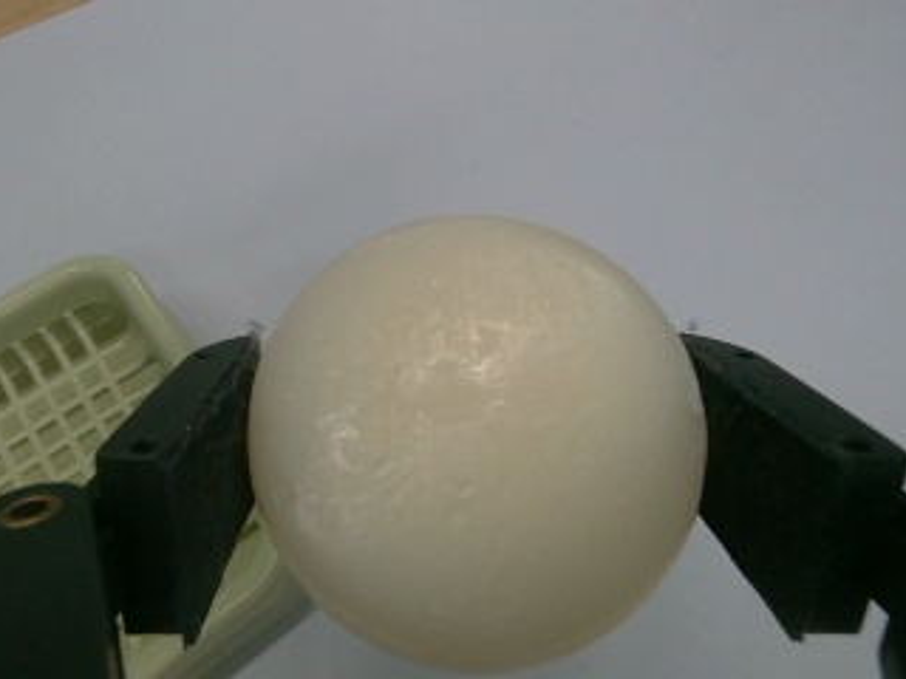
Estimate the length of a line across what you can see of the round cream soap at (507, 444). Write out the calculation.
True span ≈ 5.9 cm
Endpoints: (250, 444), (703, 444)
Apparent span = 703 − 250 = 453 px
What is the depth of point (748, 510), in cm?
8.0
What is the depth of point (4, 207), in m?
0.241
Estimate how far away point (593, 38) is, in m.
0.278
